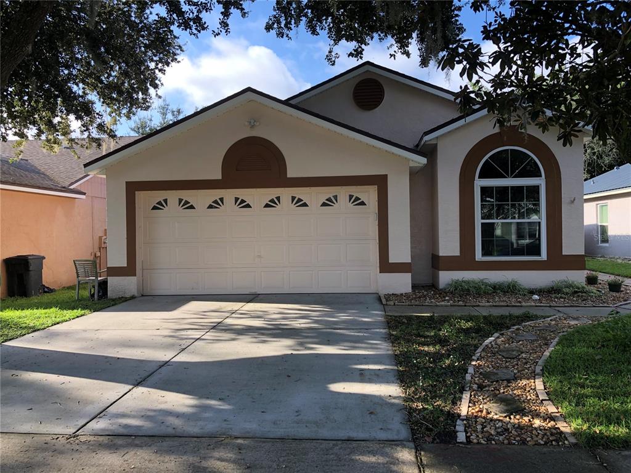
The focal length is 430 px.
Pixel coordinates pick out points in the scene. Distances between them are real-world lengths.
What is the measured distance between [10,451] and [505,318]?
23.4ft

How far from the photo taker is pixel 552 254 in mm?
10078

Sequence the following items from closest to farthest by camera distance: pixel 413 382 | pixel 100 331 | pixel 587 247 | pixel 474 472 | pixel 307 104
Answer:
pixel 474 472, pixel 413 382, pixel 100 331, pixel 307 104, pixel 587 247

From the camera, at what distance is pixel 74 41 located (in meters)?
10.3

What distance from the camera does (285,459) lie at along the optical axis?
3301 millimetres

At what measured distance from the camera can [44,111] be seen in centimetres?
1156

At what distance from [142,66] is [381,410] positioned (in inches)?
425

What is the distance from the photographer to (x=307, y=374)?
5098mm

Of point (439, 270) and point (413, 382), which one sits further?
point (439, 270)

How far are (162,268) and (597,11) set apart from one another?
31.8 feet

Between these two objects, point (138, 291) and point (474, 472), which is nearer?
point (474, 472)

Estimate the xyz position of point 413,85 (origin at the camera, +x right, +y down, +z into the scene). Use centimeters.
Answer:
(269, -414, 1186)

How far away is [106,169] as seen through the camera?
10523 millimetres

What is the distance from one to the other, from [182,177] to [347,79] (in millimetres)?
5357

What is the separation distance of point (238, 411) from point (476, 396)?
2.36 metres

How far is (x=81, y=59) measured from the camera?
435 inches

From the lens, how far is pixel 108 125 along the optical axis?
12.5 metres

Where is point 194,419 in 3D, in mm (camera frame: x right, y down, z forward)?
(-1107, 1676, 3965)

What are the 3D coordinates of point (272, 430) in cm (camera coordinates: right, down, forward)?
(-38, 169, 376)

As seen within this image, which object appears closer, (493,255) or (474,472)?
(474,472)

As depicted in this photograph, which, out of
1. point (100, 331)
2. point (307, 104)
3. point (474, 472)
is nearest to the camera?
point (474, 472)

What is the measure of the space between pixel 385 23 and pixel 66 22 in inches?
290

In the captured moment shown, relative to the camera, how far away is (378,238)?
10289mm
